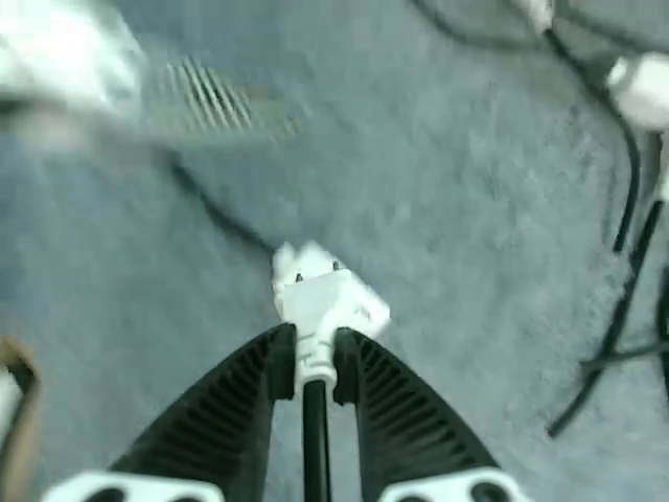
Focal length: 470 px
Query: What distance separates pixel (x=25, y=218) from the camera, in centimetres? Format: JSON
Result: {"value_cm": 22.2}
Query: For this image, determine the depth of pixel (x=603, y=328). Give it in centimetres. Format: JSON
Result: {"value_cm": 22.7}
Query: How far is pixel (x=44, y=354) from pixel (x=248, y=466), in centimetres? Format: JSON
Result: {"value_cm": 17.4}
